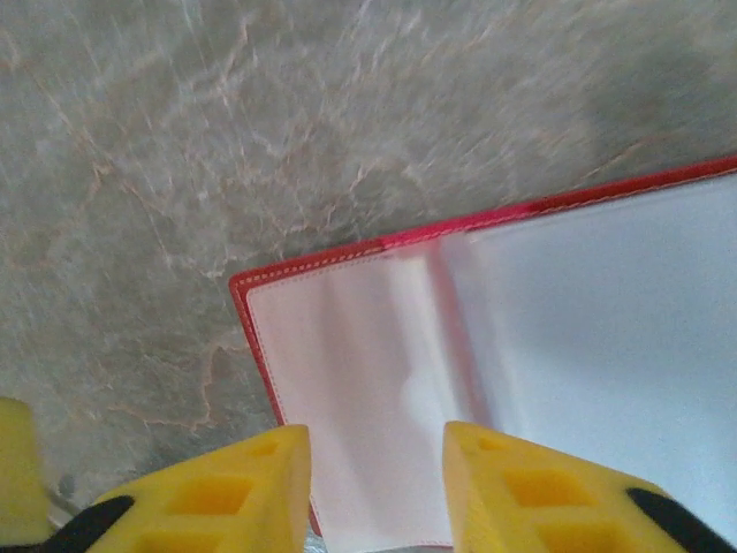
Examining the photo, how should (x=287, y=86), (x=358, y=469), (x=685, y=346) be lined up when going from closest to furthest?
1. (x=685, y=346)
2. (x=287, y=86)
3. (x=358, y=469)

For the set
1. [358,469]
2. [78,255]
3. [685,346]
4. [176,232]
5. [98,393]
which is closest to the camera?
[685,346]

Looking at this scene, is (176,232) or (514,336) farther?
(176,232)

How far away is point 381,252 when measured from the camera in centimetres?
13.2

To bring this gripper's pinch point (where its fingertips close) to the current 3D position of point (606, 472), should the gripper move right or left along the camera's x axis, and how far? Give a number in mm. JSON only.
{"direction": "right", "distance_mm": 35}

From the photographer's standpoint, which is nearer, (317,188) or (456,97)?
(456,97)

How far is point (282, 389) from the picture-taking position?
17.1cm

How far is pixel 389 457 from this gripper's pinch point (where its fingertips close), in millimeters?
66

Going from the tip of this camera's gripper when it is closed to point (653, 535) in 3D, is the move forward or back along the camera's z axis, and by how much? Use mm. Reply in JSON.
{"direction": "back", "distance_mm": 39}

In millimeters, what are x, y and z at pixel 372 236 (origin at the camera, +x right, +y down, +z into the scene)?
(0, -11, 137)

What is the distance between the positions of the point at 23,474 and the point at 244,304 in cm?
8.1

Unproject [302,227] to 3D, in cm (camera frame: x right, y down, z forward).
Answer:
(-2.3, -1.5, 15.0)

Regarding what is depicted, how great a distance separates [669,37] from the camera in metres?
0.090

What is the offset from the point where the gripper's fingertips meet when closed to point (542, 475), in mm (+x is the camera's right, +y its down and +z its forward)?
(26, -3, -23)

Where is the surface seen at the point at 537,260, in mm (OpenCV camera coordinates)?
(42, -3, 114)

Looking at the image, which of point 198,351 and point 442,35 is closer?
point 442,35

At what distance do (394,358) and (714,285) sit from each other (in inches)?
3.31

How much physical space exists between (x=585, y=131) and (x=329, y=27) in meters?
0.074

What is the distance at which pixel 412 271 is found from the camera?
129mm

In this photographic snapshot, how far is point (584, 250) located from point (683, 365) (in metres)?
0.035

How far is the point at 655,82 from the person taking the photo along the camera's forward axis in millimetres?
93

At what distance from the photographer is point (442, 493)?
0.477 ft

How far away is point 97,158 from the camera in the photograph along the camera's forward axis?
195mm

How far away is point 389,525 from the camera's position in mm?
160

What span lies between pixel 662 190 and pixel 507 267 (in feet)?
0.127

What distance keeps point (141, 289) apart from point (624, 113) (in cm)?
20.0

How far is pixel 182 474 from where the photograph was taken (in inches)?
2.77
